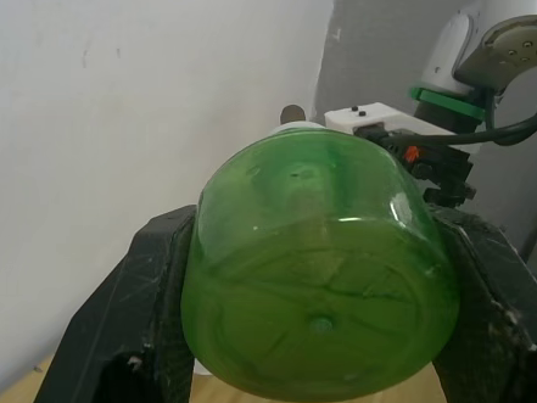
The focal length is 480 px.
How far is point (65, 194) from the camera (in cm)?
32.2
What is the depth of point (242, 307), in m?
0.069
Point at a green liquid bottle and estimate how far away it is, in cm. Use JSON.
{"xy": [320, 295], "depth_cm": 6.8}
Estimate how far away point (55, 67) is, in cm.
27.9
